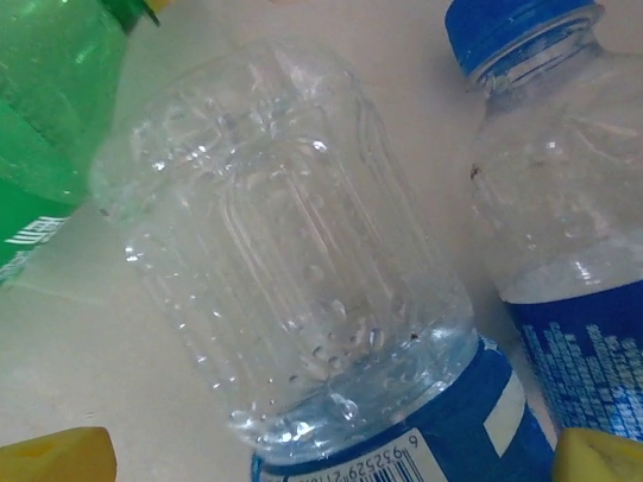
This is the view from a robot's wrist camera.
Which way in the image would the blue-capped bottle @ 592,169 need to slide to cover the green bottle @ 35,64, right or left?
Left
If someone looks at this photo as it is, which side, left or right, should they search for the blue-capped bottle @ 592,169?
Right
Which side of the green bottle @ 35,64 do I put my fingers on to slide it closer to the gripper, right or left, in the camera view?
Left
